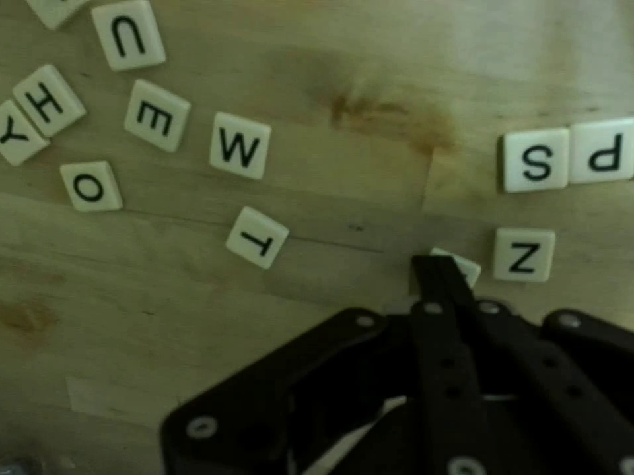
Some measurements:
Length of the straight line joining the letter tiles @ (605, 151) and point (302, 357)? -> 4.3 in
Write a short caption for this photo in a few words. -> Robot gripper over lettered pieces on wood
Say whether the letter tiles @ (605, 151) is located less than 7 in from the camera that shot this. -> Yes
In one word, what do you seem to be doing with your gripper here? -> Grasping
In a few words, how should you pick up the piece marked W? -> Pinch it gently by opposite edges
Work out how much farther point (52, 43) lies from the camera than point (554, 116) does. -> 0.9 in
